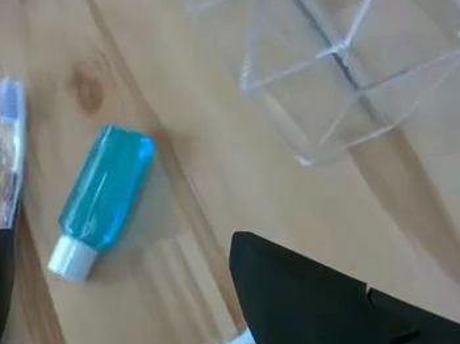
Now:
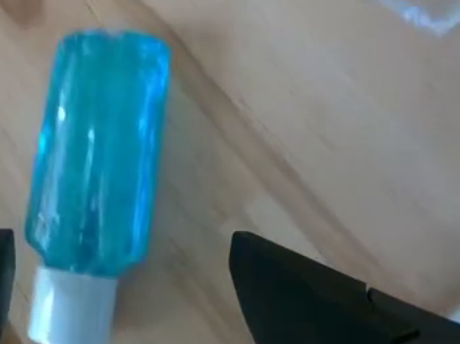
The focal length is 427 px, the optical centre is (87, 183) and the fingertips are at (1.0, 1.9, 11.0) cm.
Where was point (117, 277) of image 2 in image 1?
[98, 250]
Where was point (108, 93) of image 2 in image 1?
[119, 160]
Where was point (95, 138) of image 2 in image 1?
[105, 180]
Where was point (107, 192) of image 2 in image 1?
[100, 206]
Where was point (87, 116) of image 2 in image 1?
[105, 169]
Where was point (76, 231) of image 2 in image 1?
[83, 222]
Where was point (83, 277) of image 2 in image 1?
[82, 245]
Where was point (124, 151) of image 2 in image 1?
[113, 190]
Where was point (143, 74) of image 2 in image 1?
[139, 155]
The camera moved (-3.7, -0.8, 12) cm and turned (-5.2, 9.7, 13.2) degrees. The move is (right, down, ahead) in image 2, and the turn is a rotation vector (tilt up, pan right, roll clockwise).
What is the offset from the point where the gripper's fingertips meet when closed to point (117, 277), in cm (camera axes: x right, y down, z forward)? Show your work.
In image 1: (98, 250)
Lens distortion: small
Without the rotation = (98, 250) rotated by (5.2, -9.7, -13.2) degrees = (37, 215)
Shift in x = 37 - 117 = -80 px
Pixels from centre = 37 - 87 = -50 px
Depth = (focal length * move right - pixels from centre * move ahead) / shift = (427 * (-3.7) - (-50) * 12) / (-80) = (-1579.9 - (-600)) / (-80) = -979.9 / (-80) = 12.2 cm
Right of the camera = (x - centre x) * depth / focal length = (117 - 87) * 12.2 / 427 = 0.9 cm
Down from the camera = (y - centre y) * depth / focal length = (277 - 183) * 12.2 / 427 = 2.7 cm
Offset = (right, down, depth) - fingertips = (0.9, 2.7, 12.2) - (1.0, 1.9, 11.0) = (-0.1, 0.8, 1.2) cm
Is that point where the fingertips would close? maybe
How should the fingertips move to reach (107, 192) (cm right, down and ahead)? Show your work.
In image 1: (100, 206)
Lens distortion: small
Without the rotation = (100, 206) rotated by (5.2, -9.7, -13.2) degrees = (28, 172)
Shift in x = 28 - 107 = -79 px
Pixels from centre = 28 - 87 = -59 px
Depth = (focal length * move right - pixels from centre * move ahead) / shift = (427 * (-3.7) - (-59) * 12) / (-79) = (-1579.9 - (-708)) / (-79) = -871.9 / (-79) = 11.0 cm
Right of the camera = (x - centre x) * depth / focal length = (107 - 87) * 11.0 / 427 = 0.5 cm
Down from the camera = (y - centre y) * depth / focal length = (192 - 183) * 11.0 / 427 = 0.2 cm
Offset = (right, down, depth) - fingertips = (0.5, 0.2, 11.0) - (1.0, 1.9, 11.0) = (-0.5, -1.7, 0.0) cm
Is that point where the fingertips would close? maybe
